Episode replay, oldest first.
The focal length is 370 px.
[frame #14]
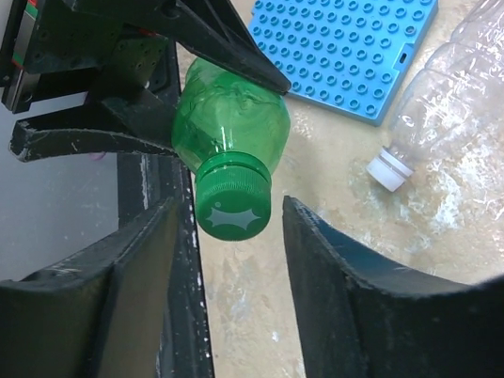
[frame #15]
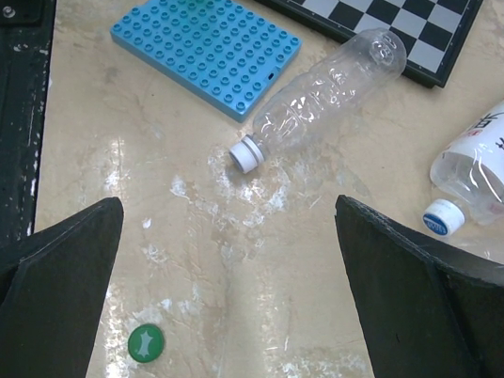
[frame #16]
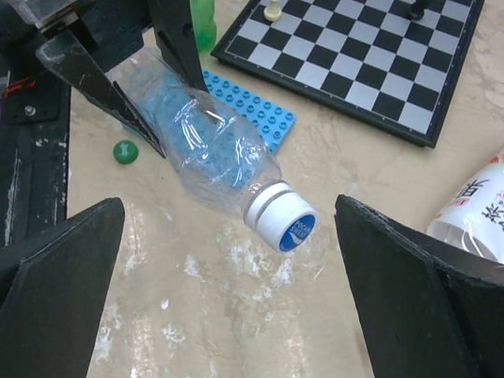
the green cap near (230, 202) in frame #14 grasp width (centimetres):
2.8
